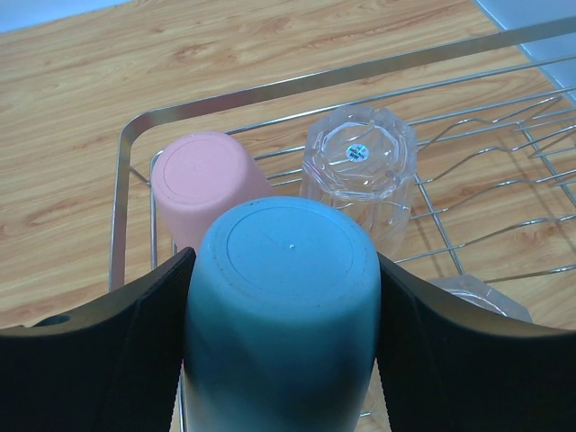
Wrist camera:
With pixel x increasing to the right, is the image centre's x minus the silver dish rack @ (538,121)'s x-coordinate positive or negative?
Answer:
negative
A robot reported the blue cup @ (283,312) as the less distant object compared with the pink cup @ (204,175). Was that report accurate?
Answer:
yes
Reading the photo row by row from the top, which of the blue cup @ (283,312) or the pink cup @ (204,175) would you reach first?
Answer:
the pink cup
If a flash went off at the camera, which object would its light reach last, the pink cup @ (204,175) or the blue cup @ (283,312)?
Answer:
the pink cup
